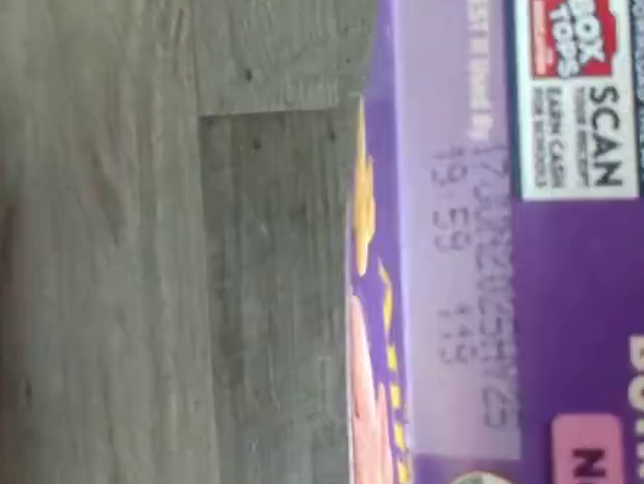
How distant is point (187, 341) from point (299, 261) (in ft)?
0.272

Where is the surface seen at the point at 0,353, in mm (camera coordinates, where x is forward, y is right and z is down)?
(528, -192, 66)

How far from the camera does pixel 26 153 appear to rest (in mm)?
526

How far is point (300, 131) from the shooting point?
528 millimetres

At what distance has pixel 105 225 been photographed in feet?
1.730

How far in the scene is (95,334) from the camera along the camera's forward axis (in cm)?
52.9

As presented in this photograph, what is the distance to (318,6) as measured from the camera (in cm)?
52.6

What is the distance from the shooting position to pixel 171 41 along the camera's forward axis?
0.526 m

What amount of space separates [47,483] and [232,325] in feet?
0.473

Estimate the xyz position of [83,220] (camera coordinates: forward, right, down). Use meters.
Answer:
(0.527, -0.143, -0.013)

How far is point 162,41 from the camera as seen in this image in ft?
1.724

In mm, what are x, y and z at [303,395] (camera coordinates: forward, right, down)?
(533, -11, 93)

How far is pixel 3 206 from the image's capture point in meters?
0.526

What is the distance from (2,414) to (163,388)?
9.7 centimetres

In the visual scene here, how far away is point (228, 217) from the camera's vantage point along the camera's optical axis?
1.735ft

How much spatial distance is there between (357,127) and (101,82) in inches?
6.18

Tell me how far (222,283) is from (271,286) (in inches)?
1.18

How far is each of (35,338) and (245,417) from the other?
0.134 metres
